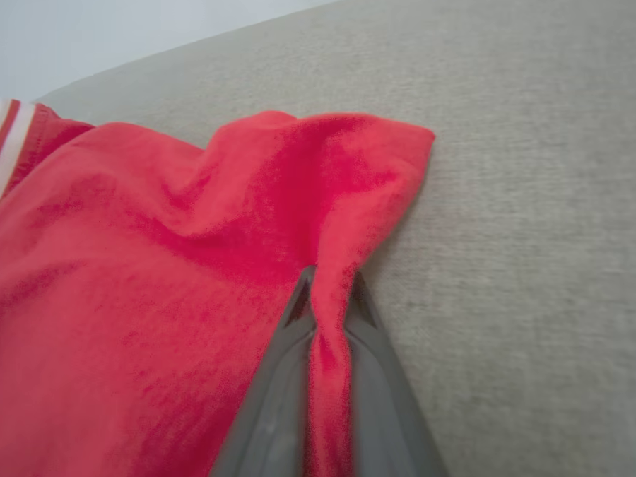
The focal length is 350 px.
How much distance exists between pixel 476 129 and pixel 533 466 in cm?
9.4

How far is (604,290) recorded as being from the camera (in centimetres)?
6.8

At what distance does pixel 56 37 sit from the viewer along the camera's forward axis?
0.640 metres

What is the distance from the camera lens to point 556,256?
0.076 metres

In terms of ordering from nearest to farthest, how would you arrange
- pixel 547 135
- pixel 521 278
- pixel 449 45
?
pixel 521 278
pixel 547 135
pixel 449 45

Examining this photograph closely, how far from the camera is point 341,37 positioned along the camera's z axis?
0.639 ft

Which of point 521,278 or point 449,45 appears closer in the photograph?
point 521,278

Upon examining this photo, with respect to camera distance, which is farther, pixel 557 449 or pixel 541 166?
pixel 541 166

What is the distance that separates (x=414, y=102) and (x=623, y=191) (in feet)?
0.246

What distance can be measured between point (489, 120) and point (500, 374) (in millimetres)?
81

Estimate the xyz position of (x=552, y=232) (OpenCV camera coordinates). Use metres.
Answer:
(0.057, -0.002, 0.080)

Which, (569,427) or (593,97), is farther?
(593,97)

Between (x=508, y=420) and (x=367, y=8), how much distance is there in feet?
0.744

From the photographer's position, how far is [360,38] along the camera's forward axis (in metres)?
0.185

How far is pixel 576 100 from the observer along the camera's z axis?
0.339ft

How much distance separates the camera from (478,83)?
0.409 feet

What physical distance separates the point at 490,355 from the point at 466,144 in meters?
0.067

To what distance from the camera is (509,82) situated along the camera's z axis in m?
0.119

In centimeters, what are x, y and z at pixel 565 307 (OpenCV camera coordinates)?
(5.3, 1.5, 6.9)

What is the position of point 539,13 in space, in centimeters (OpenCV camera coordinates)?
(9.2, -9.3, 14.2)

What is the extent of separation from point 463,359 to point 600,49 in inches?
4.79

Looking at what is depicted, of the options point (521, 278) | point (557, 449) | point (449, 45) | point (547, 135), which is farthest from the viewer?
point (449, 45)

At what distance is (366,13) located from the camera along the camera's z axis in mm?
206
